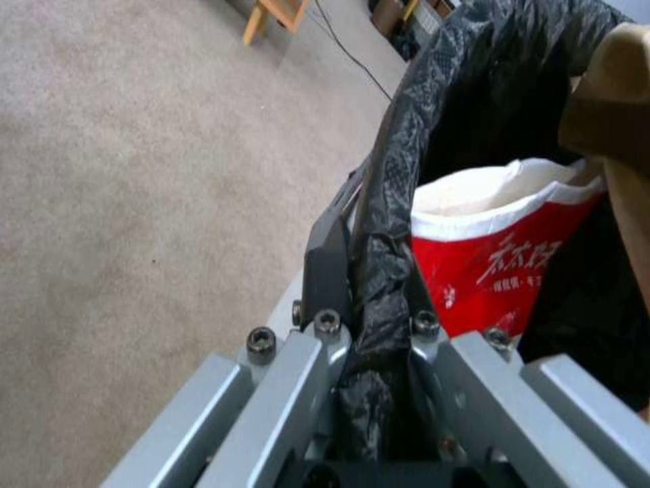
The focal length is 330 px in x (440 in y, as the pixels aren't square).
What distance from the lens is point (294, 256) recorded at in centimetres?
86.5

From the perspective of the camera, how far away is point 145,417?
494 mm

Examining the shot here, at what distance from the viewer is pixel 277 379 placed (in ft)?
0.23

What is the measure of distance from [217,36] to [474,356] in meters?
1.33

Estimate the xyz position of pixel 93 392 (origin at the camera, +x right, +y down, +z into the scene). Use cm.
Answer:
(-33.9, 16.2, 47.2)

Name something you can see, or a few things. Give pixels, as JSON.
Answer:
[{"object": "folded black liner", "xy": [386, 272]}]

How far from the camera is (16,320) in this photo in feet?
1.50

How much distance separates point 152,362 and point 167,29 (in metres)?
0.83

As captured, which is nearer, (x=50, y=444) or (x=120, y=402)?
(x=50, y=444)

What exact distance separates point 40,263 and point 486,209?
2.098 feet

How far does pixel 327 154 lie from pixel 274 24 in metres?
0.67

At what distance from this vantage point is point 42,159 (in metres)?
0.59

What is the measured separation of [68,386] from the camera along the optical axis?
0.46 m

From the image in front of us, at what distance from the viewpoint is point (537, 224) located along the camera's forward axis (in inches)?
5.17

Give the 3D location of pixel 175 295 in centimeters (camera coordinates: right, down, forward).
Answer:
(-28.3, 7.3, 61.7)

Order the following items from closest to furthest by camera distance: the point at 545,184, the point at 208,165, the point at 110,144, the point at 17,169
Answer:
the point at 545,184
the point at 17,169
the point at 110,144
the point at 208,165

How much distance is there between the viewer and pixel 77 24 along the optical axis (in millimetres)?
797

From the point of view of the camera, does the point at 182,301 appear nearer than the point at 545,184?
No
